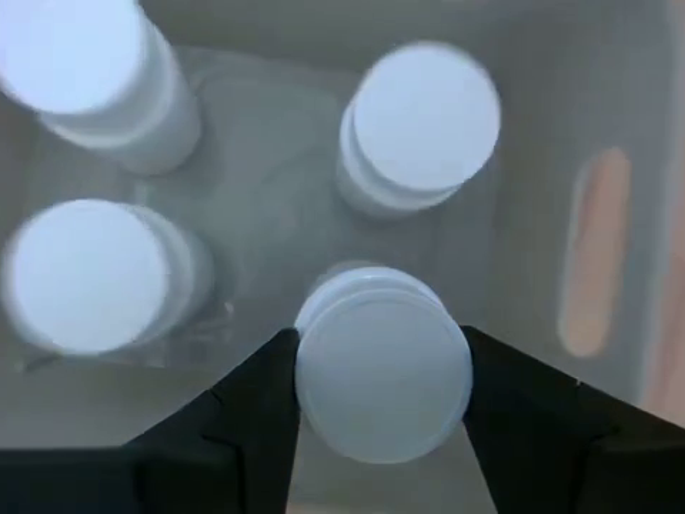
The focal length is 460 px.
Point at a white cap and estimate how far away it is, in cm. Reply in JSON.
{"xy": [427, 109], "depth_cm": 11.2}
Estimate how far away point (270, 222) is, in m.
0.18
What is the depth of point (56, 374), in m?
0.17
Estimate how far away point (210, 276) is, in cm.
16.5
